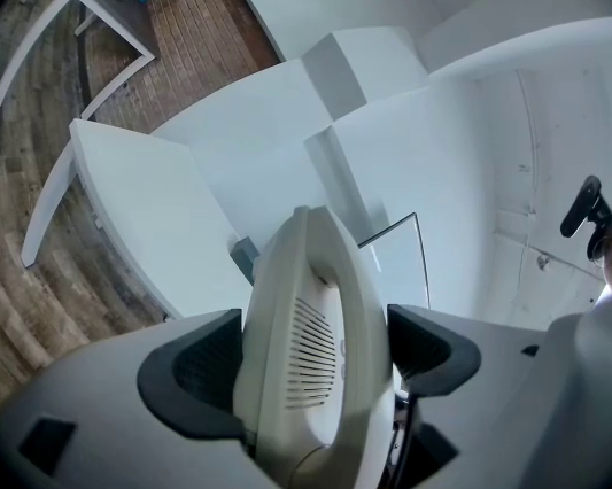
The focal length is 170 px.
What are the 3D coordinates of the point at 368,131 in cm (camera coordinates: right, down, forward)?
(20.5, -37.7, 48.5)

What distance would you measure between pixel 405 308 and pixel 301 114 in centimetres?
52.6

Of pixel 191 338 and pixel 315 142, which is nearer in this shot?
pixel 191 338

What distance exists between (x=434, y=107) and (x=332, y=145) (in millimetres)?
384

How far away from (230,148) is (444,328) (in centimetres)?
58.0

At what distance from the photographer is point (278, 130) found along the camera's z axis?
441 millimetres

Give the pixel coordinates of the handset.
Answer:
[309, 338]

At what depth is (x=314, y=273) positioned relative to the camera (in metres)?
0.110

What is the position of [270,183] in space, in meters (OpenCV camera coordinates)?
(-0.124, -0.208, 0.565)

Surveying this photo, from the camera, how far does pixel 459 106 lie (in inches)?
14.69

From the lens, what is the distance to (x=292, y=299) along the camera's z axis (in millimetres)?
100

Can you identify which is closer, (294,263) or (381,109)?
(294,263)

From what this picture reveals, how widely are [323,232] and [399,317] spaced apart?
68mm

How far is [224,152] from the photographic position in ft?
1.479

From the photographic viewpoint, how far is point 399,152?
50.8 centimetres

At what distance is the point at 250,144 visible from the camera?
455mm

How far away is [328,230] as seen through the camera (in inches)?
4.20
